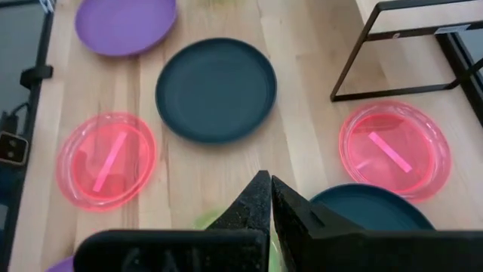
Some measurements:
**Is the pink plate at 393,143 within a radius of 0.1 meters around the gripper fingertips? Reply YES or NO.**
NO

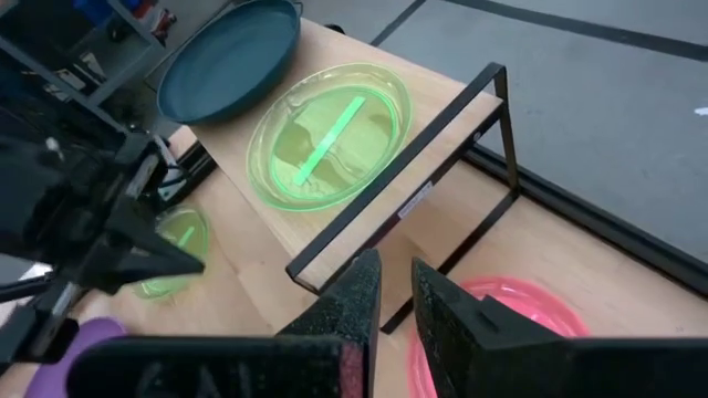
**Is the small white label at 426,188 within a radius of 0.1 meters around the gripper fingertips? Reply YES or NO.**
NO

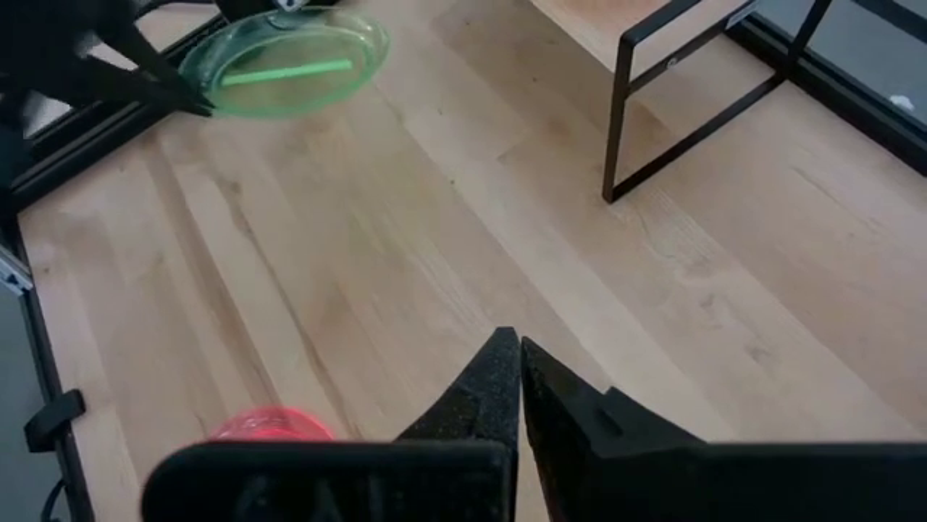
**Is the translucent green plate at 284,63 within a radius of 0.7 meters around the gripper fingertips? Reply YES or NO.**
YES

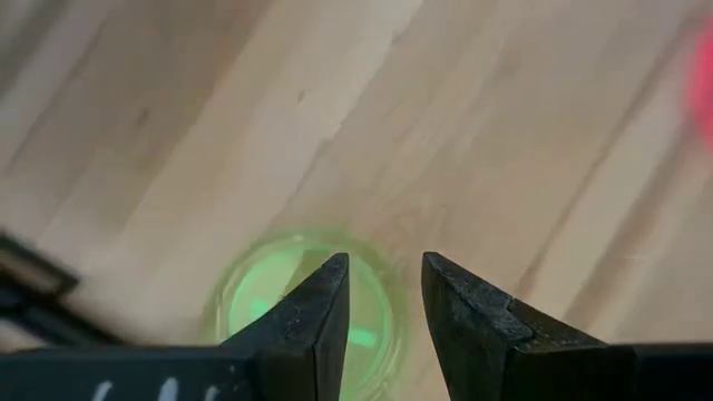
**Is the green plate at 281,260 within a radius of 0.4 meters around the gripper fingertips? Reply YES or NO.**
YES

